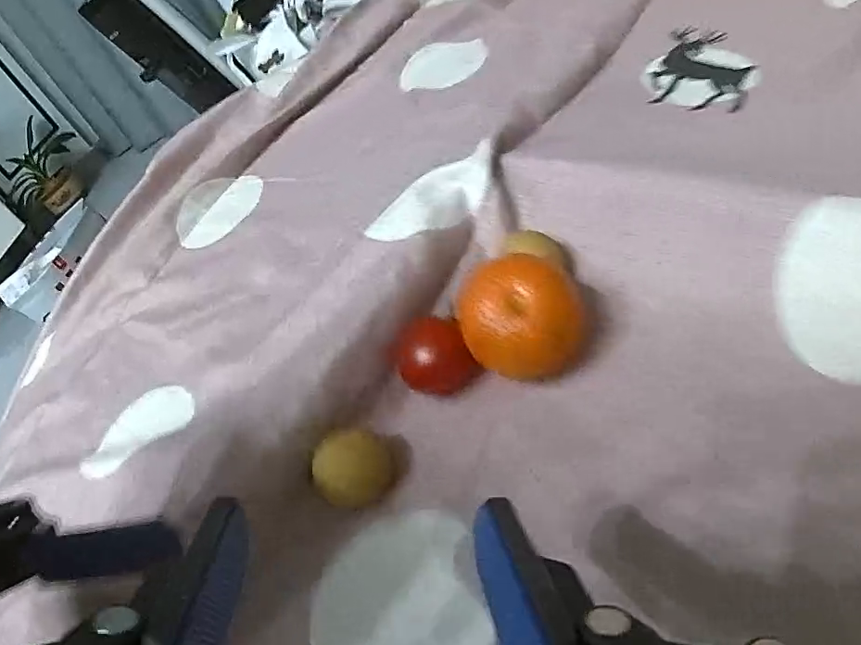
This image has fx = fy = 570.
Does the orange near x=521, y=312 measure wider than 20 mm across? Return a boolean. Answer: True
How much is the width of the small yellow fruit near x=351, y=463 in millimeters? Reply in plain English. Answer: I'd put it at 29 mm.
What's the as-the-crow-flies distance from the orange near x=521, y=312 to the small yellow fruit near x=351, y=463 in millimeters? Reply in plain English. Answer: 75 mm or so.
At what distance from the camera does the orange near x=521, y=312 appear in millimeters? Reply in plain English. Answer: 178 mm from the camera.
